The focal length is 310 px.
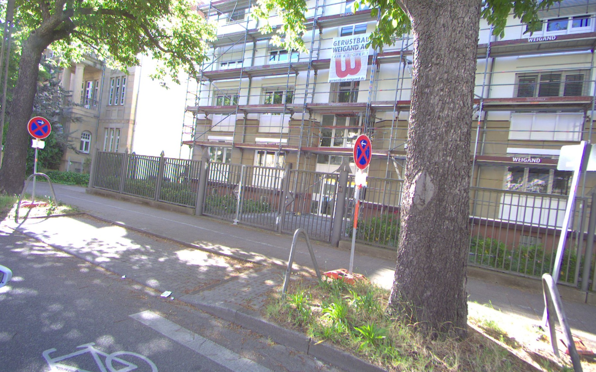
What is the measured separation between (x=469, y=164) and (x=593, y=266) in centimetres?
550

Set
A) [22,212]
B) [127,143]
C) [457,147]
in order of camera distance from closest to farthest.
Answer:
[457,147]
[22,212]
[127,143]

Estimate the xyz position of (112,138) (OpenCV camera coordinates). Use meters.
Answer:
(-15.07, -4.36, 24.76)

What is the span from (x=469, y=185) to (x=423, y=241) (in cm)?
73

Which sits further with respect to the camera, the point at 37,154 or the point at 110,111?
the point at 110,111

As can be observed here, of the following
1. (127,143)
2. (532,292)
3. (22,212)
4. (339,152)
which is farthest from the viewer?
(127,143)

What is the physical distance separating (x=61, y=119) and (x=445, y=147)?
99.5 ft

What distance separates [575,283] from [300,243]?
21.9ft

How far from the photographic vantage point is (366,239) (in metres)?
8.61

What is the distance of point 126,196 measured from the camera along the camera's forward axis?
1321 cm

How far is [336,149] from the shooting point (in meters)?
13.8

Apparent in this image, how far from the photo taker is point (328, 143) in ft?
55.9

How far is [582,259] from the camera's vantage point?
6.18m

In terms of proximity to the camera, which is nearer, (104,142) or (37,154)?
(37,154)

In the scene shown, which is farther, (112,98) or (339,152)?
(112,98)

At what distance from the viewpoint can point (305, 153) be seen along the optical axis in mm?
15179

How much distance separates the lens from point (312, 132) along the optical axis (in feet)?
52.2

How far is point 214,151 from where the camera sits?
20.3 m

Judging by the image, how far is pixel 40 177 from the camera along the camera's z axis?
18.7 meters

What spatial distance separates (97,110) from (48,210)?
20925 mm

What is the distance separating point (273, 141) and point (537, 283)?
43.0 ft

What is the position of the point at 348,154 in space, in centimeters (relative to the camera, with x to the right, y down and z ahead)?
(225, -175, 1391)

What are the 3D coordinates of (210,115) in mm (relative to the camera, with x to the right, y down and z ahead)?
(-5590, -4782, 19312)
